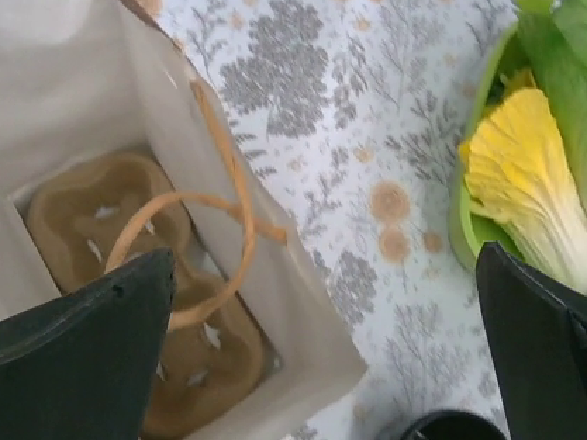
Can you tell me which is farther away, the surface at (444, 153) or the surface at (154, 409)?
=> the surface at (444, 153)
Depth reading at the surface at (162, 422) (mm)?
=> 404 mm
The surface at (531, 273) is how far from the camera (mm)?
=> 120 mm
When you look at this picture and think about how far things are from the camera, which would you say is nearer, the surface at (494, 435) or the surface at (303, 132)?
=> the surface at (494, 435)
Tell me how far into the scene the surface at (121, 24) sits, measured from the camera. Report lengths in mm.
=> 279 mm
What's the 3D distance the surface at (444, 153) to the surface at (531, 273) (mm)?
=> 438 mm
